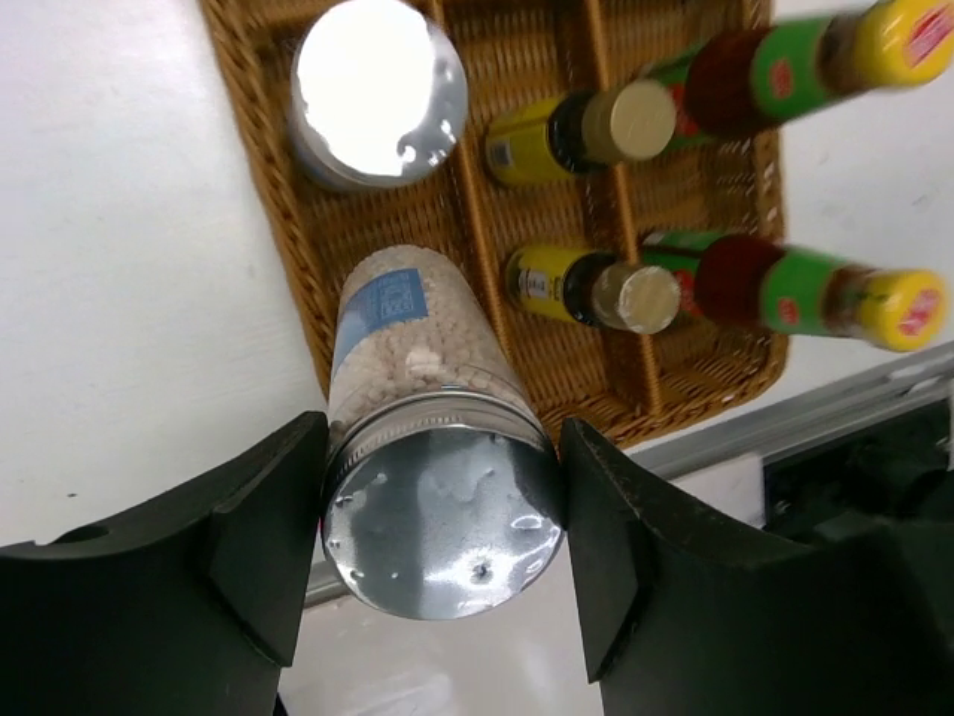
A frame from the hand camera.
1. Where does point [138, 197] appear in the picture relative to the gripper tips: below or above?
above
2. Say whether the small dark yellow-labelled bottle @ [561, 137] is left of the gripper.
no
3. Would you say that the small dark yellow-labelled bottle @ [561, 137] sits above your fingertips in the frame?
yes
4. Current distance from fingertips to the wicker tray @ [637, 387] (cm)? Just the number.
25.7
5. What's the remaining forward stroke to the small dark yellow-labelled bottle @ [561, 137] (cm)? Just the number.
15.8
